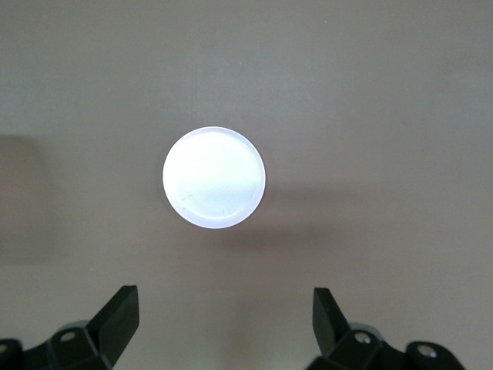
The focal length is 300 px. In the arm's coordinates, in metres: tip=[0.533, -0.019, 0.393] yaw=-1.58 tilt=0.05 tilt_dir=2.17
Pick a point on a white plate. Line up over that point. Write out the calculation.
White plate: pixel (212, 169)
Going straight down, the gripper lands at: (248, 188)
Gap right in the picture ≈ -0.064 m
Gap up in the picture ≈ 0.035 m
Picture right, in the arm's axes = (cos(yaw), sin(yaw)) = (cos(-1.58), sin(-1.58)) = (-0.009, -1.000)
Picture up, in the arm's axes = (-sin(yaw), cos(yaw)) = (1.000, -0.009)
Move = gap right × picture right + gap up × picture up = -0.064 × (-0.009, -1.000) + 0.035 × (1.000, -0.009) = (0.036, 0.064) m
New position = tip + move = (0.533, -0.019) + (0.036, 0.064) = (0.569, 0.045) m
Length of the move = √(0.036² + 0.064²) = 0.073 m
Lined up to begin with (within 0.02 m)? 0.073 ≥ 0.02, so no
